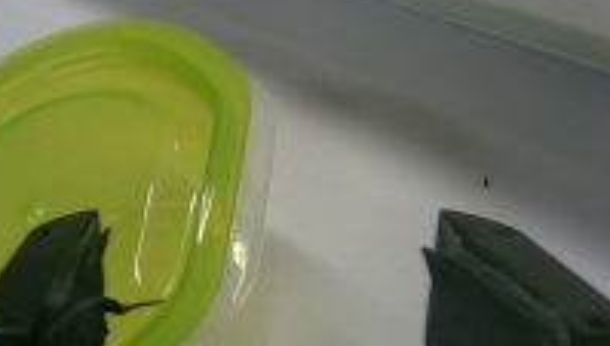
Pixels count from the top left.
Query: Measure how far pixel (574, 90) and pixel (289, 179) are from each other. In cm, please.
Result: approx 7.9 centimeters
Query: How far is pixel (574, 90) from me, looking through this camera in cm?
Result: It's roughly 18.6 centimeters from the lens.
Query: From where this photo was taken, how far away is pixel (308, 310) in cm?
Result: Somewhere near 17.6 centimeters.
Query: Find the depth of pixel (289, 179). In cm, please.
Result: Maybe 20.0 centimeters.
